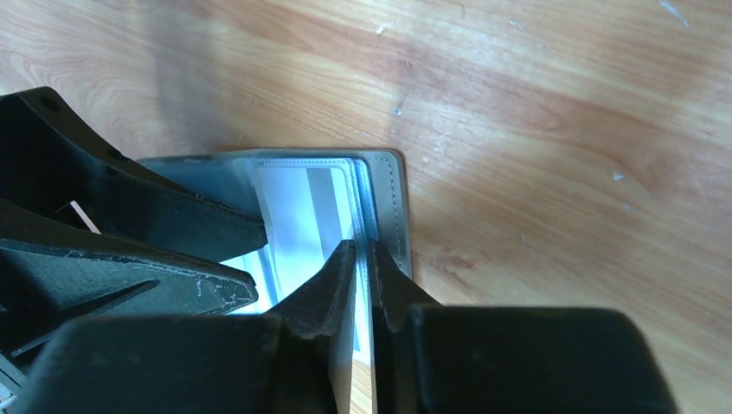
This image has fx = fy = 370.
**closer one? point (251, 59) / point (388, 140)**
point (388, 140)

**closer one? point (505, 150) / point (325, 185)**
point (505, 150)

**closer one? point (193, 169) / point (456, 361)**
point (456, 361)

**how far point (456, 361) from point (388, 140)**
roughly 4.4in

**What depth would a depth sensor at the camera report for point (34, 332)?**
roughly 5.1in

**Kindly provide the distance between point (325, 185) and point (193, 169).**
roughly 3.2in

**Next, the distance between point (34, 332) and point (505, 150).**
roughly 6.8in

